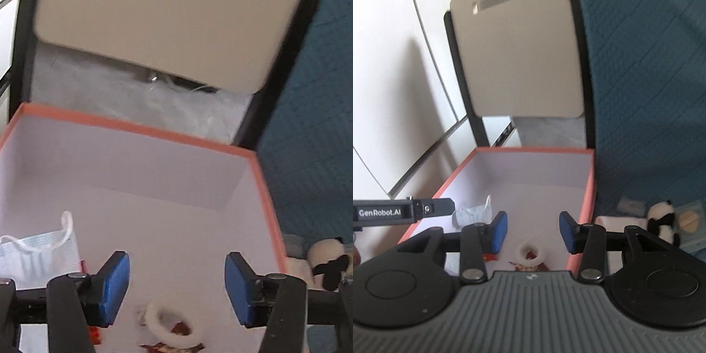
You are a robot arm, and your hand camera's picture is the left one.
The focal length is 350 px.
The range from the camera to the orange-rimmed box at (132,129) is 42.4 cm.
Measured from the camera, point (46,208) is 42.9 cm away.
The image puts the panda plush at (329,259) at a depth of 45.1 cm.
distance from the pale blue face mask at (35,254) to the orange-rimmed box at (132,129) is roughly 19.0 cm
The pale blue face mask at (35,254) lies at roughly 33.3 cm from the camera.
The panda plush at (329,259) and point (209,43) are 33.5 cm apart.
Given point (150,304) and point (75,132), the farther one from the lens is point (75,132).
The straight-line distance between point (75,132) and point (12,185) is 10.6 cm.
